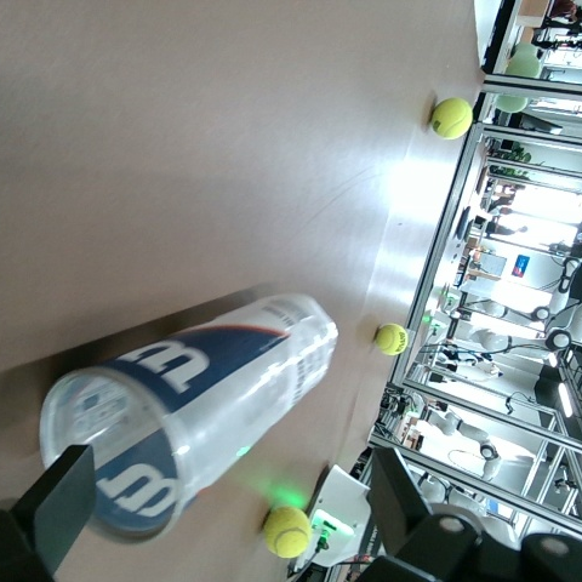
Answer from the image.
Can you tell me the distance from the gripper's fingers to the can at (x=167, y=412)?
About 3.7 cm.
